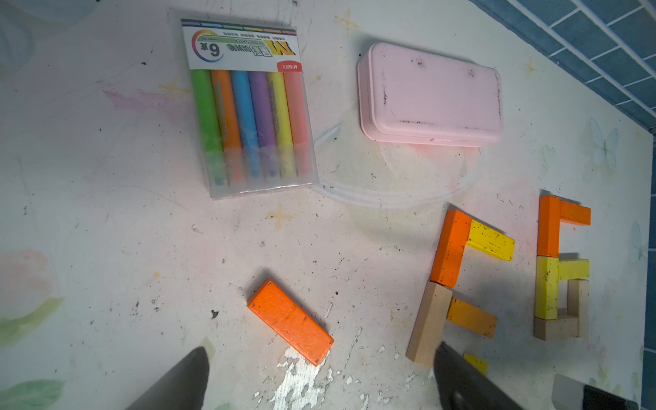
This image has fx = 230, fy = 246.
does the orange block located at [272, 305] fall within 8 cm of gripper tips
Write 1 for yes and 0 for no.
0
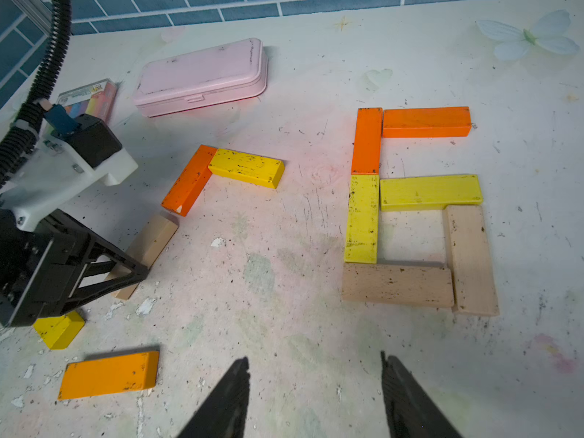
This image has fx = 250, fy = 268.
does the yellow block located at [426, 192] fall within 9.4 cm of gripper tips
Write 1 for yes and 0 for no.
0
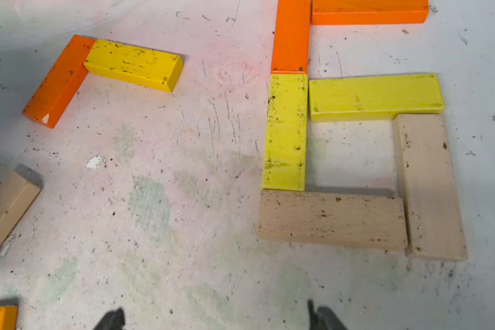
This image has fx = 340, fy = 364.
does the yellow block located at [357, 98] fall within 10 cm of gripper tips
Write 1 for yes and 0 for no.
0
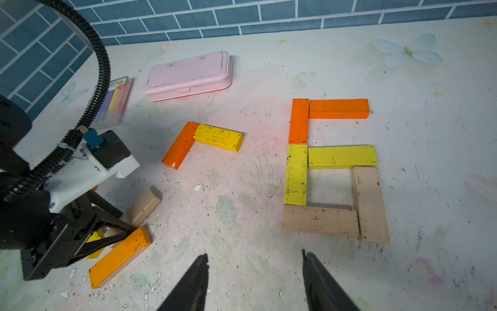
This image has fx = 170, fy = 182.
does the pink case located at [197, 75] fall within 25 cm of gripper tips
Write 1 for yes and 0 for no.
0
